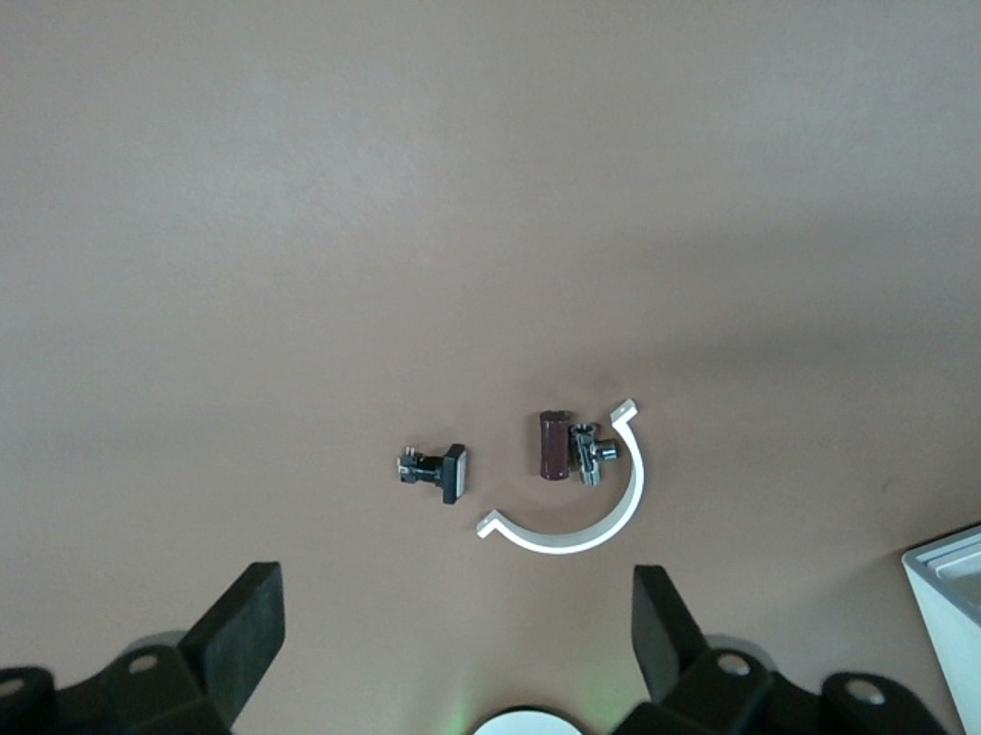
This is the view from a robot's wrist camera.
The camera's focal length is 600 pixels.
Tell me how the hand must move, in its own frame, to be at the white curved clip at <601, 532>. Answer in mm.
right: 114 mm; down: 130 mm; forward: 411 mm
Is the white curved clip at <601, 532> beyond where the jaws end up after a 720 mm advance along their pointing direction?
no
